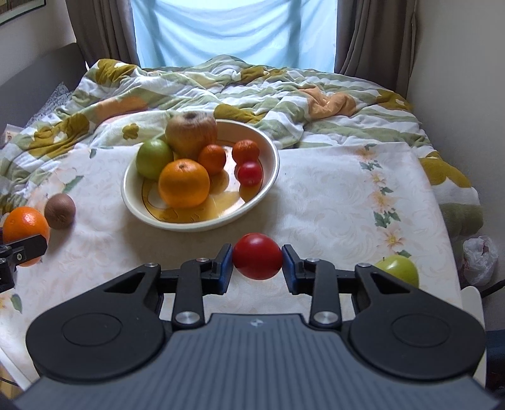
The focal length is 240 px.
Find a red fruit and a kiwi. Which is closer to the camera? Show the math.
Red fruit: at (256, 256), depth ~ 12.5 cm
Kiwi: at (60, 207), depth ~ 23.2 cm
Depths: 12.5 < 23.2
Closer: red fruit
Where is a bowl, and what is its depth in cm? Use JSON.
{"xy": [230, 131], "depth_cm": 33.8}
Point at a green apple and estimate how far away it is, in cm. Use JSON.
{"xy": [400, 266], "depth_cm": 15.8}
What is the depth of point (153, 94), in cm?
81.4
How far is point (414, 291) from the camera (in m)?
0.061
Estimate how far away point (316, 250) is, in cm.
23.0
